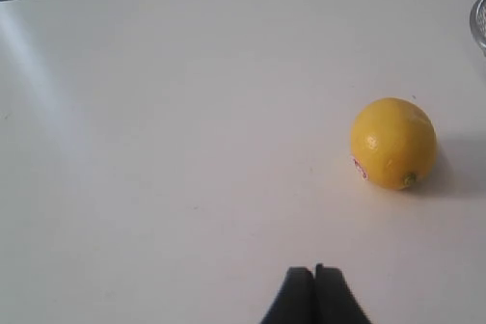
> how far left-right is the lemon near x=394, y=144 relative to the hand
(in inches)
Something like 2.0 inches to the right.
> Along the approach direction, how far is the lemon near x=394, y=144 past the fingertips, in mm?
Still 174 millimetres.
